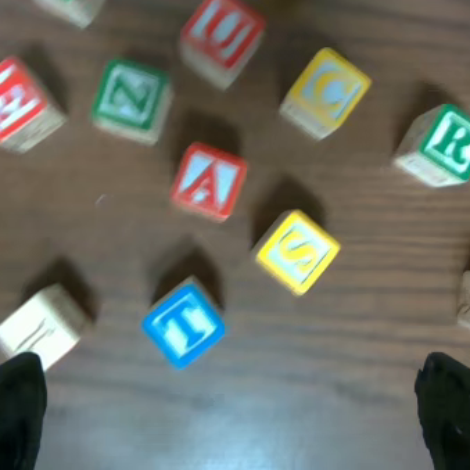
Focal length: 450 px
Sorting by position in the frame with the lowest in the image listed first, which of the red-faced cube at (x=211, y=178) or the yellow-faced cube at (x=297, y=253) comes first?
(A) the red-faced cube
(B) the yellow-faced cube
Answer: B
Suppose something hits the red-faced cube at (x=211, y=178) on the side opposite the yellow-faced cube at (x=297, y=253). Does the red-faced cube at (x=211, y=178) move left or right in the image?
(A) left
(B) right
Answer: B
Once the image is turned upside down by a half-turn rotation, is the red-faced cube at (x=211, y=178) on the left or right of the yellow-faced cube at (x=297, y=253)?
(A) left
(B) right
Answer: B
